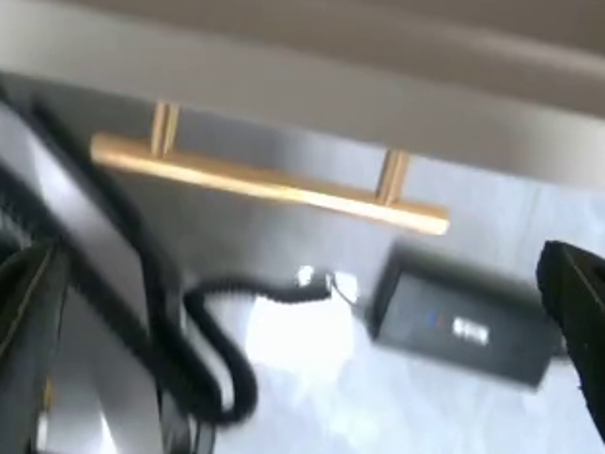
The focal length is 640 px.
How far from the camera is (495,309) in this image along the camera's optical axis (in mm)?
796

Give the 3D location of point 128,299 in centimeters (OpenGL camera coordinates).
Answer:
(-14.3, -6.0, -50.7)

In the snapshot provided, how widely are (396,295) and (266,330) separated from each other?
0.170m

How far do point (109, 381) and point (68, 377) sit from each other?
33 millimetres

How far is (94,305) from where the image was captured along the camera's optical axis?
493 mm

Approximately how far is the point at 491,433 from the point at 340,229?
1.196 ft

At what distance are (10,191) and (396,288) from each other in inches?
18.59

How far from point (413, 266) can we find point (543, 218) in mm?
162

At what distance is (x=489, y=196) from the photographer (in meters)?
0.764

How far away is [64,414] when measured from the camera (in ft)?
1.674

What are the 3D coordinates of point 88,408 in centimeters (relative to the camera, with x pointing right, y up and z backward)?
(-18.2, -15.3, -51.2)

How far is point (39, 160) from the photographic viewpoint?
471 mm

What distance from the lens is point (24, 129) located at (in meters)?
0.465

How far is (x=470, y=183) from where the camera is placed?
754 millimetres

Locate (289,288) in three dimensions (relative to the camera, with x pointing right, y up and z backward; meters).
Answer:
(-0.018, -0.078, -0.792)

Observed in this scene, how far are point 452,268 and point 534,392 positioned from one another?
216mm

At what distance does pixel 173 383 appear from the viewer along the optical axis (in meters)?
0.529

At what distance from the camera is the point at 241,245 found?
30.38 inches
